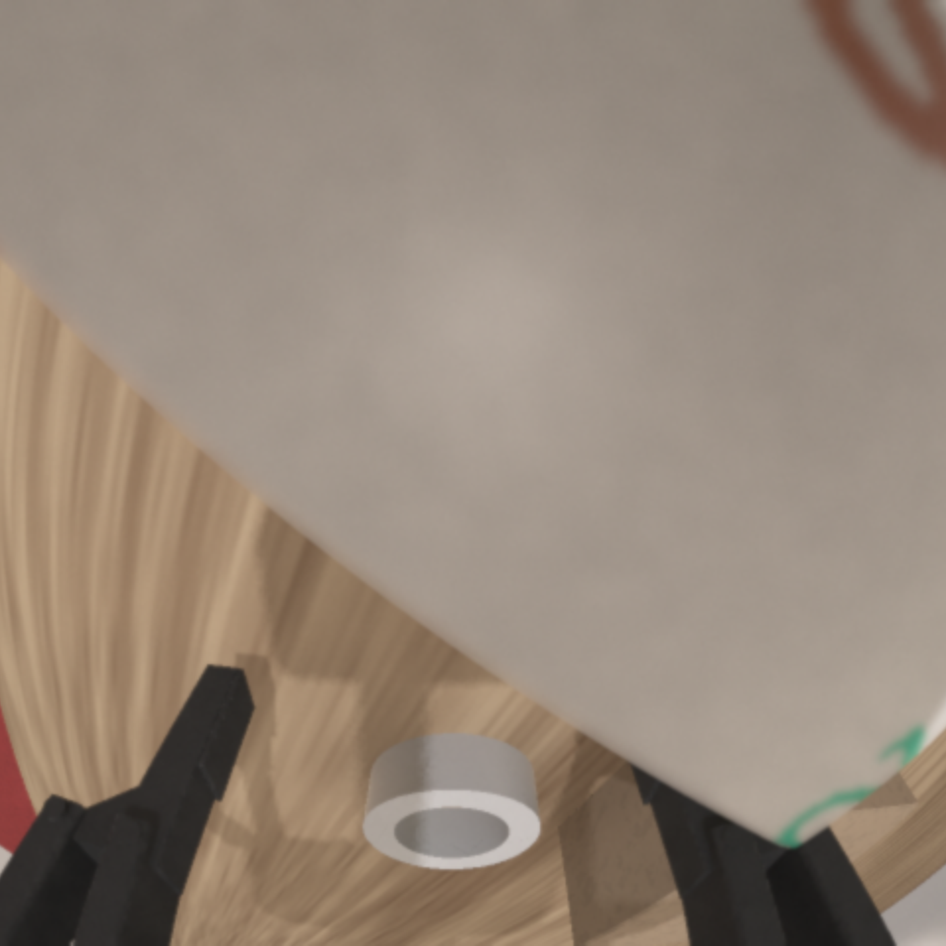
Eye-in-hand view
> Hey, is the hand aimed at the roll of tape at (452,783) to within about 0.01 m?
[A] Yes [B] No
[B] No
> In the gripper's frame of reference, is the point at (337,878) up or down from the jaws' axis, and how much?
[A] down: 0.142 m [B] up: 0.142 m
[A] down: 0.142 m
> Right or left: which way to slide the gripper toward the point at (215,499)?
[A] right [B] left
[B] left
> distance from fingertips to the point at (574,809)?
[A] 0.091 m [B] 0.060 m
[A] 0.091 m
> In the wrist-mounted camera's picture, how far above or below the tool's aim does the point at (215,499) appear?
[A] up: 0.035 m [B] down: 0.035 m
[A] up: 0.035 m
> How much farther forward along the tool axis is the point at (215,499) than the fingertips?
0.020 m.
